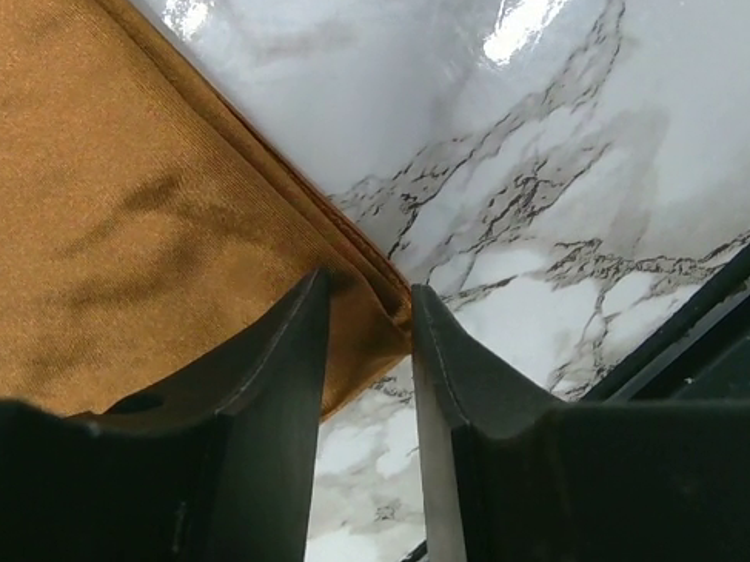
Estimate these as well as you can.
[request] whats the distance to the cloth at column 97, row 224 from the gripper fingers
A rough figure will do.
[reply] My estimate: 0.07 meters.
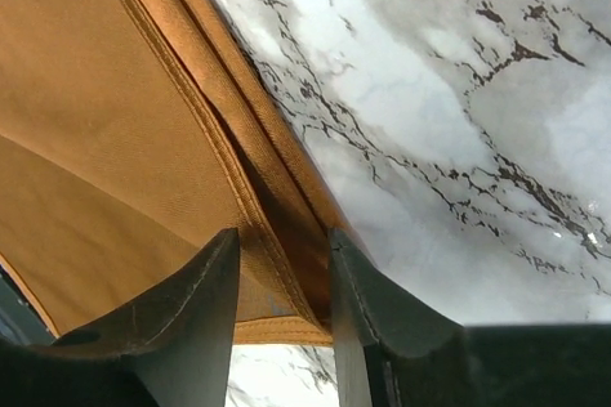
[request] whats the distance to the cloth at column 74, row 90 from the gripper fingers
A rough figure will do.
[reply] My estimate: 0.10 meters.
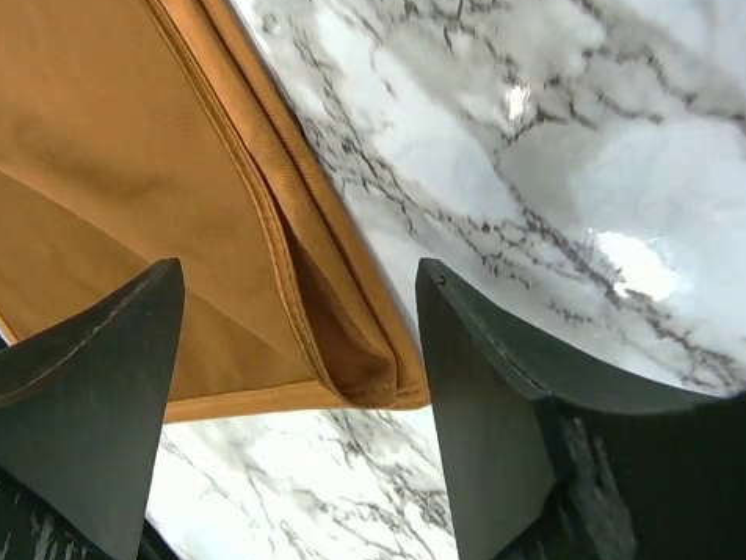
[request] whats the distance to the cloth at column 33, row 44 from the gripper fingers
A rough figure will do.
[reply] My estimate: 0.15 meters.
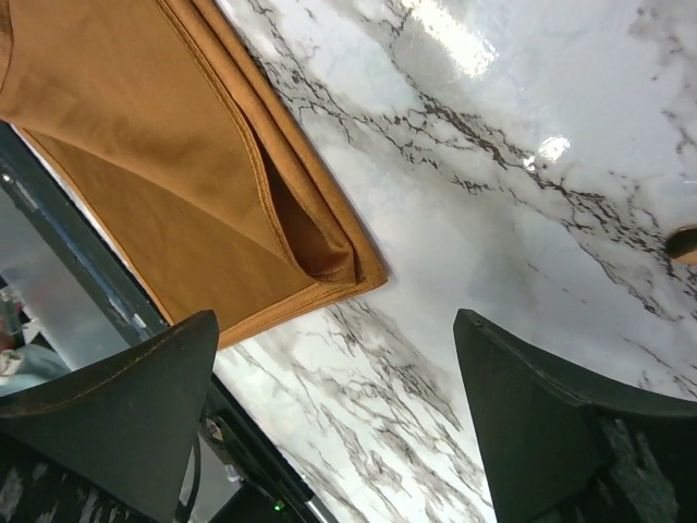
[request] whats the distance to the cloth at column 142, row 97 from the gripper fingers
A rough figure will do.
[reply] My estimate: 0.16 meters.
